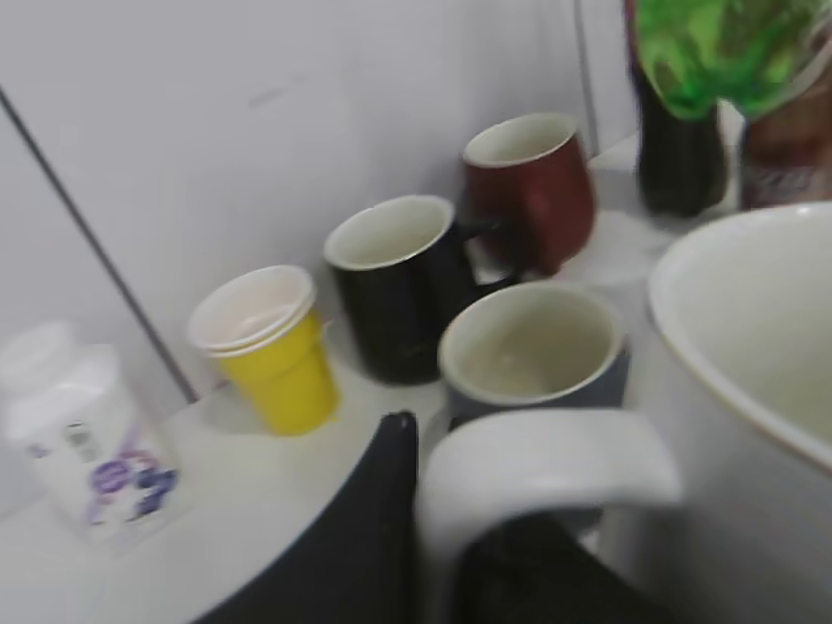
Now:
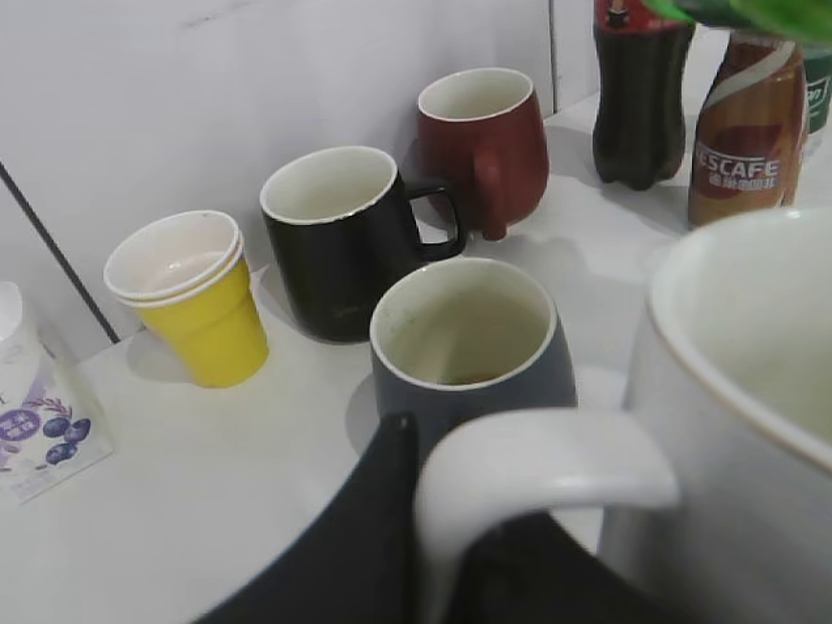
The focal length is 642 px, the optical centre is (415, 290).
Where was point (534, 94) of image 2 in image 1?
[577, 133]
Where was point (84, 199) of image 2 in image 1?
[164, 266]
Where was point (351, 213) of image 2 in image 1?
[411, 256]
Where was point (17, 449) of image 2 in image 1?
[111, 501]
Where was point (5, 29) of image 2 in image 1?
[94, 117]
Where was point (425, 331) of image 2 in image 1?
[491, 359]
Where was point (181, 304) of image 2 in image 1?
[258, 351]
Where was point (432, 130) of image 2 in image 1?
[480, 177]
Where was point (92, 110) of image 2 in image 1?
[170, 184]
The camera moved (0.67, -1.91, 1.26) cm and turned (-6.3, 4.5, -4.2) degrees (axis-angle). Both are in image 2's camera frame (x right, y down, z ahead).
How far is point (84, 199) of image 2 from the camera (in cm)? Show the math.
In image 1: (164, 266)
Lens distortion: small
With the camera's turn undone = (164, 266) rotated by (6.3, -4.5, 4.2) degrees = (106, 171)
Shift in y = 171 - 199 = -28 px
Pixels from centre = 171 - 290 = -119 px
Depth = (focal length * move down - pixels from centre * move ahead) / shift = (642 * (-1.91) - (-119) * 1.26) / (-28) = (-1226.22 - (-149.94)) / (-28) = -1076.28 / (-28) = 38.4 cm
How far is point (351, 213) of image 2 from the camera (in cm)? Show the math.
In image 1: (411, 256)
Lens distortion: small
With the camera's turn undone = (411, 256) rotated by (6.3, -4.5, 4.2) degrees = (365, 182)
Shift in y = 182 - 213 = -31 px
Pixels from centre = 182 - 290 = -108 px
Depth = (focal length * move down - pixels from centre * move ahead) / shift = (642 * (-1.91) - (-108) * 1.26) / (-31) = (-1226.22 - (-136.08)) / (-31) = -1090.14 / (-31) = 35.2 cm
